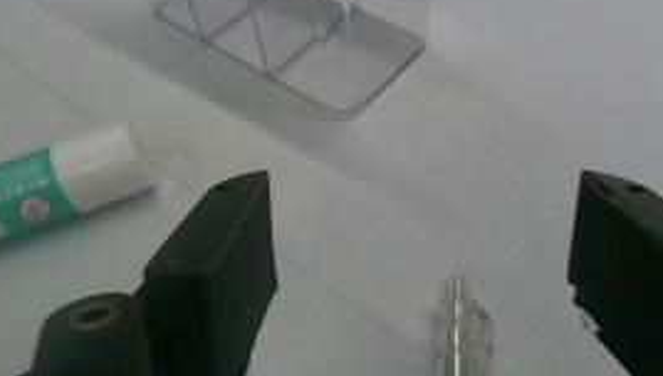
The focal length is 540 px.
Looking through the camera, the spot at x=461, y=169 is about 7.6 in away.
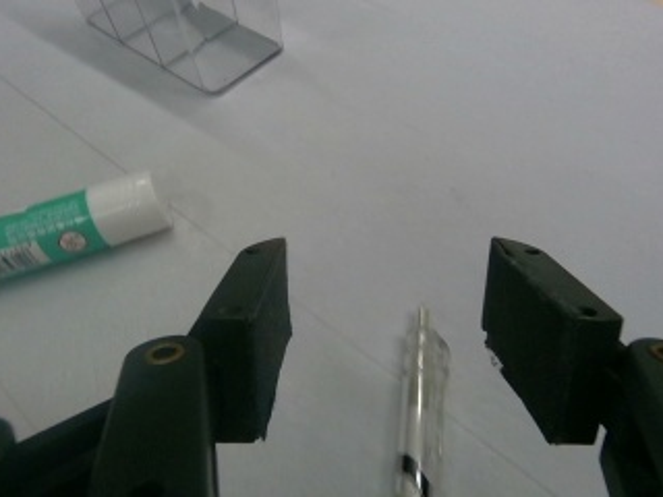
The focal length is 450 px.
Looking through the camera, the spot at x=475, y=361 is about 6.5 in away.
